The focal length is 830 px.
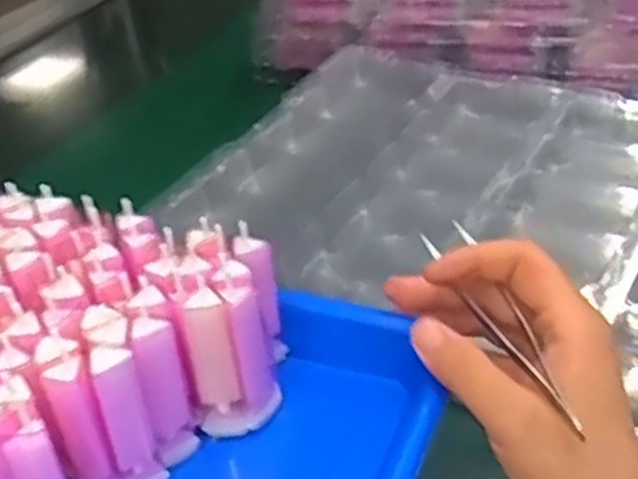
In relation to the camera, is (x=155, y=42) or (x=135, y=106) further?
(x=155, y=42)

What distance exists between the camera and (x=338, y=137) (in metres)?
0.647

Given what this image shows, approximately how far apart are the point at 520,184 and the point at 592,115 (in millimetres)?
107

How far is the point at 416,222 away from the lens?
0.591 metres

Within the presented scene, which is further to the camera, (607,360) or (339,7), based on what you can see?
(339,7)

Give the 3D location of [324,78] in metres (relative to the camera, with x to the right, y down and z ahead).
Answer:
(0.005, -0.139, 0.708)

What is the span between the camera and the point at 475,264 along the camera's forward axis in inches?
13.46

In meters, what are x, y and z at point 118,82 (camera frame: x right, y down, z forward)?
(-0.522, -0.412, 2.186)

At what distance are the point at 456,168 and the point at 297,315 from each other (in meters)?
0.261

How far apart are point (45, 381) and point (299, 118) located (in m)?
0.393

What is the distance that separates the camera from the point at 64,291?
0.337 metres

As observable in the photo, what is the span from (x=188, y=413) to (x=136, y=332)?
0.050 m

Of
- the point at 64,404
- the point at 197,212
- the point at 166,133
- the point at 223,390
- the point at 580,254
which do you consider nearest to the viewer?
the point at 64,404

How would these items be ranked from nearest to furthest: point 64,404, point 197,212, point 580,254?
point 64,404
point 580,254
point 197,212

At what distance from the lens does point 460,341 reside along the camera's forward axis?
33.0 cm

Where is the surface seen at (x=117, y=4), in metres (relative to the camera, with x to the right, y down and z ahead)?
(-0.492, -0.574, 2.037)

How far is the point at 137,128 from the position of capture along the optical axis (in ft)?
5.350

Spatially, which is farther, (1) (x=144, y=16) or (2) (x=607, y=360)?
(1) (x=144, y=16)

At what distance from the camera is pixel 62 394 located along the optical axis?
1.001 ft

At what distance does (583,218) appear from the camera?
21.73 inches

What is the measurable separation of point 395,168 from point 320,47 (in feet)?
0.841

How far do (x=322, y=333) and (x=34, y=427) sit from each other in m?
0.138

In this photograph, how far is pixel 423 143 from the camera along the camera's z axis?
63.3 centimetres
